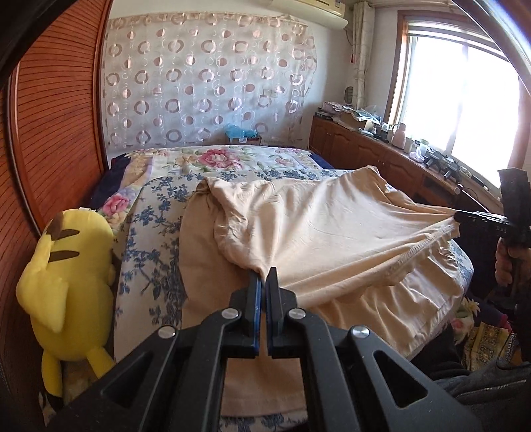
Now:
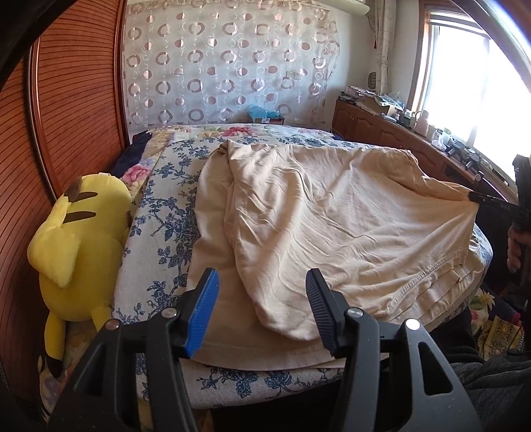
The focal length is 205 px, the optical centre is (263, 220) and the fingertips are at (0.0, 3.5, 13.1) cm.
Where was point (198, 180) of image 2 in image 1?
[180, 229]
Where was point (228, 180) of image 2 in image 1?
[210, 225]
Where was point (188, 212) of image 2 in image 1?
[172, 267]
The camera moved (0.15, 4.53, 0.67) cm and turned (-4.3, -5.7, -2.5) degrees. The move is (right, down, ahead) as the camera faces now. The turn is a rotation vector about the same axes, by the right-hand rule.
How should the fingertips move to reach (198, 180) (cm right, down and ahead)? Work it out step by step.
Same point in image 1: (180, 229)
Lens distortion: too large to triangulate
Depth by eye ≈ 26.8 cm
Right of the camera ≈ -8.9 cm
Down from the camera ≈ -5.5 cm
From the fingertips = (right, down, depth) - fingertips = (-8.9, -5.5, 26.8) - (0.0, 3.5, 13.1) = (-8.9, -9.0, 13.7) cm
Between the fingers? no
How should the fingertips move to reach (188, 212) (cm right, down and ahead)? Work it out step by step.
Same point in image 1: (172, 267)
Lens distortion: too large to triangulate
Depth by eye ≈ 23.5 cm
Right of the camera ≈ -9.1 cm
Down from the camera ≈ -1.0 cm
From the fingertips = (right, down, depth) - fingertips = (-9.1, -1.0, 23.5) - (0.0, 3.5, 13.1) = (-9.1, -4.5, 10.4) cm
Between the fingers? no
